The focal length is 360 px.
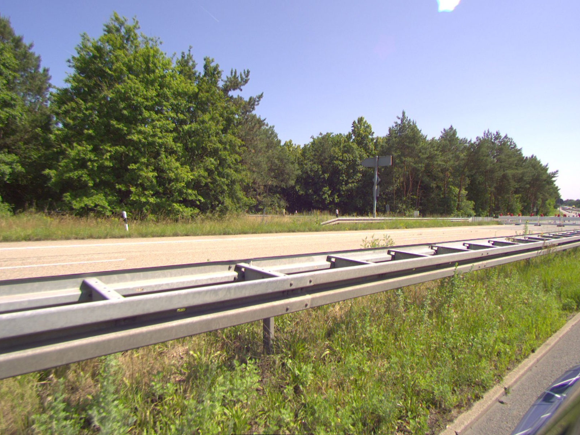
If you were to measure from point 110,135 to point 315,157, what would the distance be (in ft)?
137

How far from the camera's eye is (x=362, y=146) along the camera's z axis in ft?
210

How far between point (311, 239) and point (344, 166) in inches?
1736

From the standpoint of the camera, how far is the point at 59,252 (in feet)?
27.1

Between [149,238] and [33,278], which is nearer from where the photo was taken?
[33,278]

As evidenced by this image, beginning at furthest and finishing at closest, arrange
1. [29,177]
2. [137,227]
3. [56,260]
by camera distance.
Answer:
[29,177], [137,227], [56,260]

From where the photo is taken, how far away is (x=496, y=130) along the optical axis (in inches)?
2816

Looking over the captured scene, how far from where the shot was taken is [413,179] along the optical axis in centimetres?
6004

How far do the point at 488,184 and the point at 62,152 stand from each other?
72.8 m

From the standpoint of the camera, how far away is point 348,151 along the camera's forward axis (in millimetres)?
58594

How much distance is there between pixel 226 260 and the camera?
25.2 feet

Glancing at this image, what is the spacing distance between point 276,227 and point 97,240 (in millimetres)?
9252

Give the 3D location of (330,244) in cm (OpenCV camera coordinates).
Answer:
(133, 87, 1227)

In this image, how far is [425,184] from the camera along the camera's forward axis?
6704 cm

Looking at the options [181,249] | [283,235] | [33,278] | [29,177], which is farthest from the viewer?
[29,177]

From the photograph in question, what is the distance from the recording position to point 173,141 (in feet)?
69.5

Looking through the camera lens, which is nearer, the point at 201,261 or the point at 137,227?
the point at 201,261

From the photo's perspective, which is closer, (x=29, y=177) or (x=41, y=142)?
(x=41, y=142)

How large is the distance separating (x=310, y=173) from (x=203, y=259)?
50.1m

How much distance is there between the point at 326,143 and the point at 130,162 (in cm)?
4248

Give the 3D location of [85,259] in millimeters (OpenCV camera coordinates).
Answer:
(-4292, 854, 7290)

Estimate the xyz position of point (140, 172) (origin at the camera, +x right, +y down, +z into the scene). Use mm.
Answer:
(-7672, -2214, 17908)

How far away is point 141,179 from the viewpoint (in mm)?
18615
